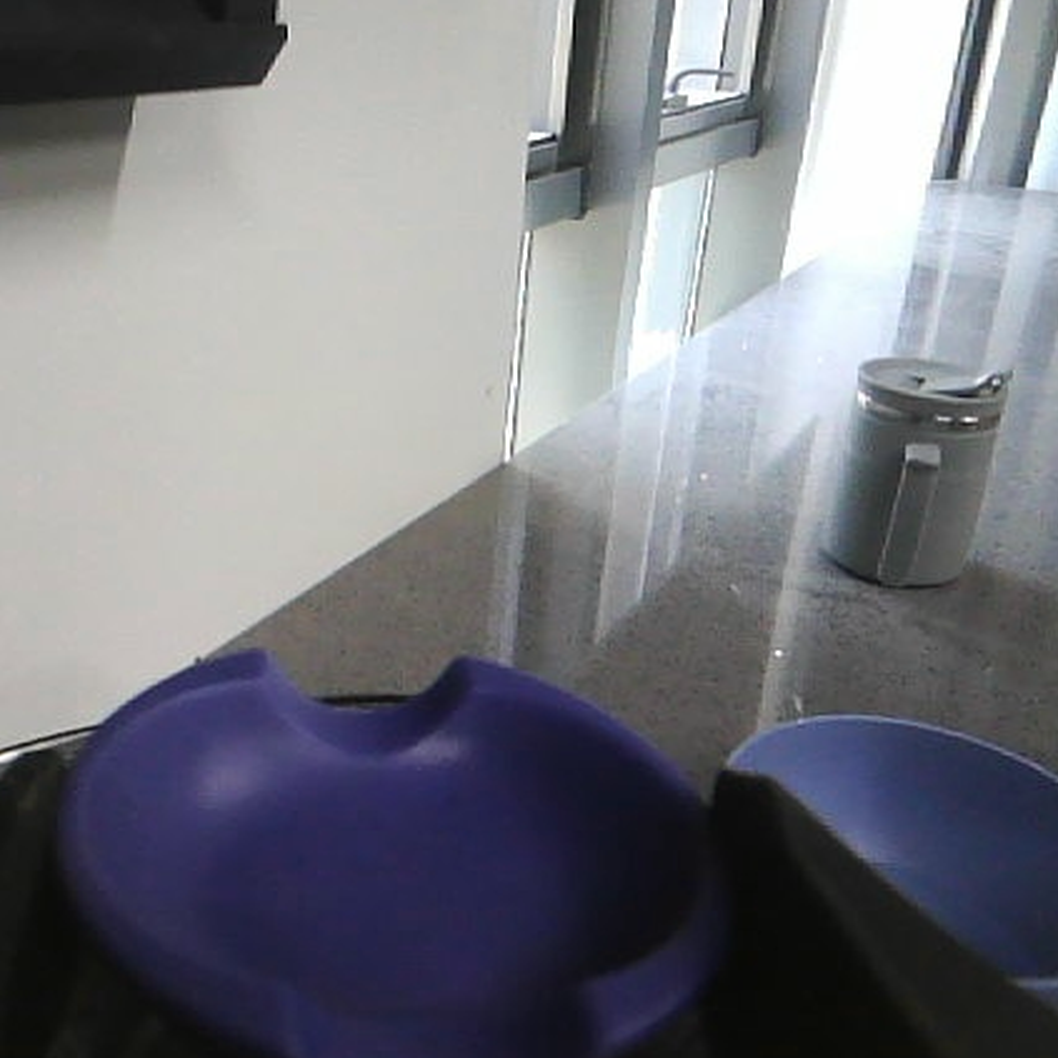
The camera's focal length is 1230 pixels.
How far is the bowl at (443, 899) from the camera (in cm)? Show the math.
Real size: about 5.1 cm
Opposite edges: (67, 877), (722, 893)
Size in the image = sqrt((722 - 67)^2 + (893 - 877)^2) = 655 px
Distance = focal length * real size / size in the image = 1230 * 5.1 / 655 = 9.6 cm
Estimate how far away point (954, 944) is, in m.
0.084
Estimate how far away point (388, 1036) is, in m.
0.081
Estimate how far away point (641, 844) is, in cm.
10.4
